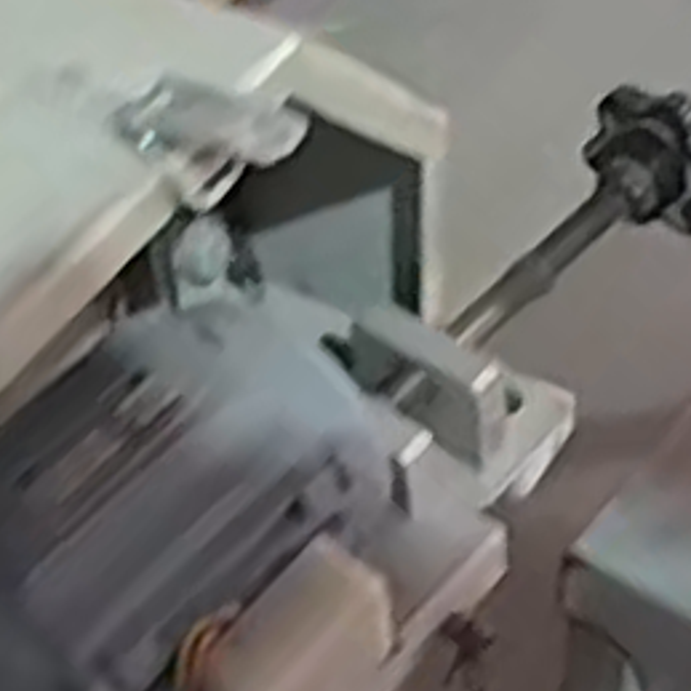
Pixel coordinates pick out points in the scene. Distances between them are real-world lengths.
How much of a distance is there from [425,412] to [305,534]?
0.419 ft

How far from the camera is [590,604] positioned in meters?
0.77

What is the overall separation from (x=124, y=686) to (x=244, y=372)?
3.33 inches

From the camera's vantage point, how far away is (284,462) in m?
0.40

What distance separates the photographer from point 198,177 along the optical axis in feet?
1.28

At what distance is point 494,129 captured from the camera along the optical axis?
2.86m

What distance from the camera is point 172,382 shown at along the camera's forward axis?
0.40 meters

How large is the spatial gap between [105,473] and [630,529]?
1.379ft

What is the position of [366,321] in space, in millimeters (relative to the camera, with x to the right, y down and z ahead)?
(6, -7, 506)

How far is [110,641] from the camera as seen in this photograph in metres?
0.37

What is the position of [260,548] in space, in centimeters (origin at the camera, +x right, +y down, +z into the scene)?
(-2.1, 4.9, 39.1)

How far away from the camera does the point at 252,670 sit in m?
0.38

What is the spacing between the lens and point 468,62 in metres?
2.85

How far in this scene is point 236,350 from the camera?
409 millimetres

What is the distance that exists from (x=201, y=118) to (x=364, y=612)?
0.410ft

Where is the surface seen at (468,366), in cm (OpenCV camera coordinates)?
(3.7, 0.7, 49.4)

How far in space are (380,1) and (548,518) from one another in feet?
4.77
